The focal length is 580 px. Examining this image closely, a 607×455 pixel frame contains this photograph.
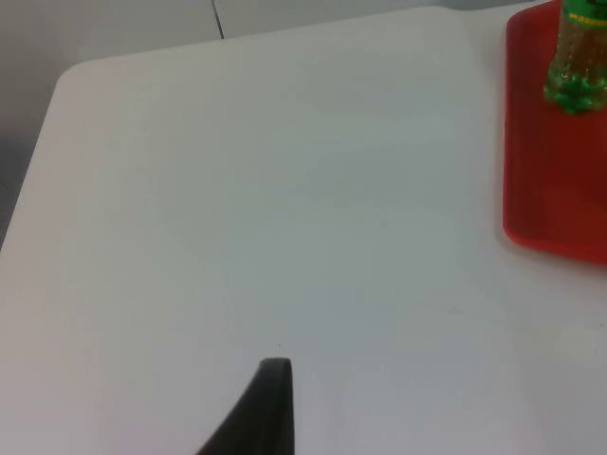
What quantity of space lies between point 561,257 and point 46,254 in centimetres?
45.1

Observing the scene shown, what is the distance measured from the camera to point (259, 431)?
3.40 inches

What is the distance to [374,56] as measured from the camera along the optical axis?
2.235 feet

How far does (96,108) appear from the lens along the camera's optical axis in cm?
68.2

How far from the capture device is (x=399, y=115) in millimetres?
608

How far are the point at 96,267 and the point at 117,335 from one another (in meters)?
0.079

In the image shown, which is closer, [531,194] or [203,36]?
[531,194]

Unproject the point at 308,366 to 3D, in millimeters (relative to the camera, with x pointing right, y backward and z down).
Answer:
(1, -438, 97)

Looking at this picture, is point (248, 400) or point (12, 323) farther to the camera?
point (12, 323)

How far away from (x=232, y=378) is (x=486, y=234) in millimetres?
241

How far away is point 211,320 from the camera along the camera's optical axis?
0.475 meters

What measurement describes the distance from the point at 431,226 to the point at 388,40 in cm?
29.6

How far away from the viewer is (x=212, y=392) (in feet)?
1.424

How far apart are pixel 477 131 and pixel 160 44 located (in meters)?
0.413

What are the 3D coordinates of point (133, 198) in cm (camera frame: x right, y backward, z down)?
(-17.2, -57.8, -3.9)

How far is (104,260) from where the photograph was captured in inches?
20.87

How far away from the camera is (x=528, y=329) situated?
436 millimetres

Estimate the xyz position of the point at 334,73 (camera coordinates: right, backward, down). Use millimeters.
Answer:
(31, -671, -189)

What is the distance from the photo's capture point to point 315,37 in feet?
2.373

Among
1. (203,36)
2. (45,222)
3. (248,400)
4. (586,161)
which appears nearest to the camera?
(248,400)

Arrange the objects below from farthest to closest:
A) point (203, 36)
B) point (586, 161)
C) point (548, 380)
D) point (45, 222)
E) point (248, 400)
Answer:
point (203, 36), point (45, 222), point (586, 161), point (548, 380), point (248, 400)

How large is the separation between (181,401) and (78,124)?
38.0cm

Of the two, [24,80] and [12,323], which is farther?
[24,80]
